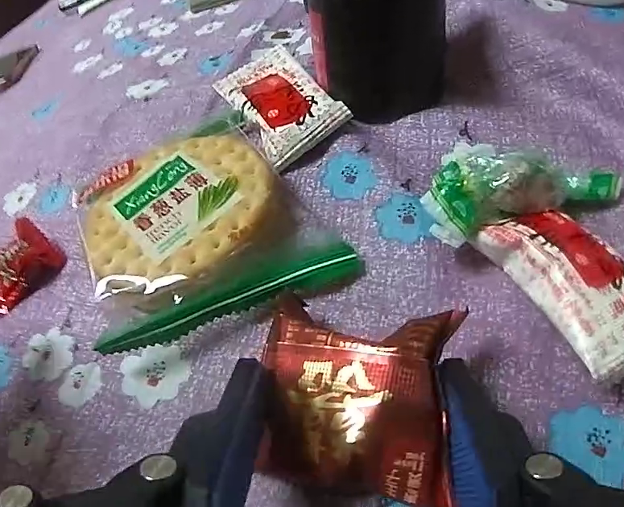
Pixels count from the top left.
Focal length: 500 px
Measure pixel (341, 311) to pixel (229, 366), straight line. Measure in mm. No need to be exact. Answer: about 38 mm
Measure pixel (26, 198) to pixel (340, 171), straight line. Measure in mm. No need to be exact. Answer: about 170 mm
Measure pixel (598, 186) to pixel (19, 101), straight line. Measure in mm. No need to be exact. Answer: about 380 mm
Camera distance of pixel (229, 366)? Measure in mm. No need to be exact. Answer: about 147 mm
